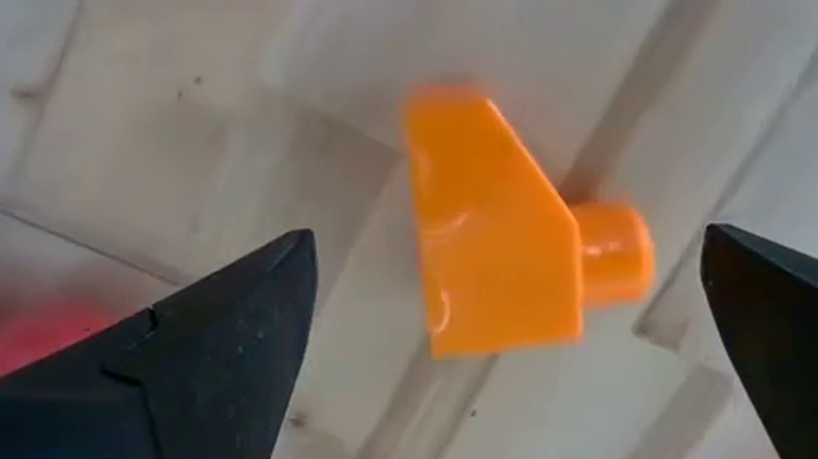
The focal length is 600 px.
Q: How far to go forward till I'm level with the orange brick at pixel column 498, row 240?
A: That'd be 29 mm.
